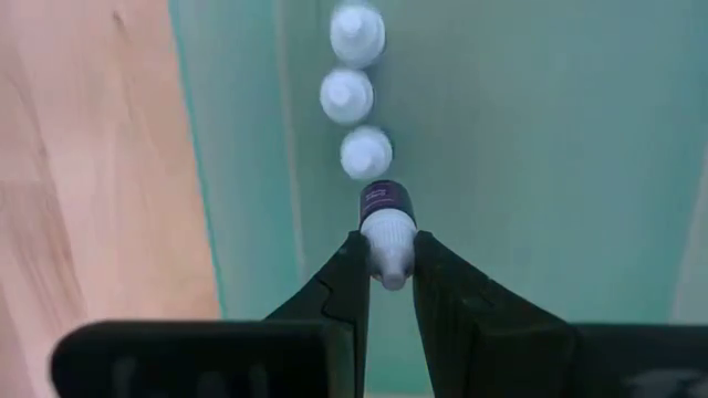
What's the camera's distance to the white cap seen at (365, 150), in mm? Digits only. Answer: 112
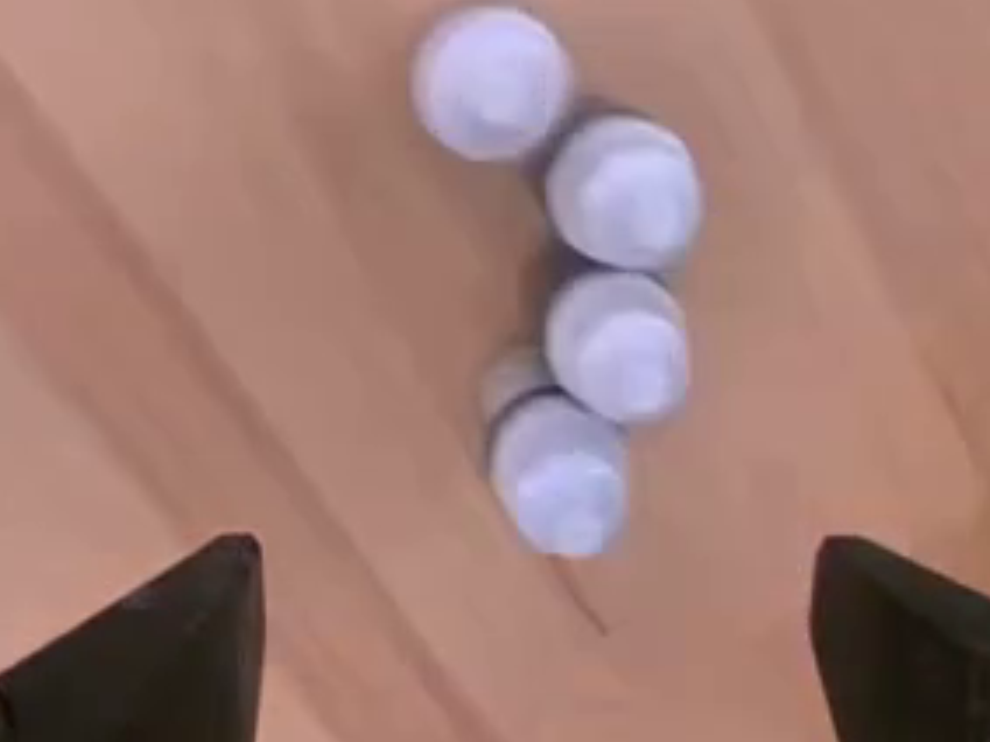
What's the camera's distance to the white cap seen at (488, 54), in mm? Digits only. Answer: 127
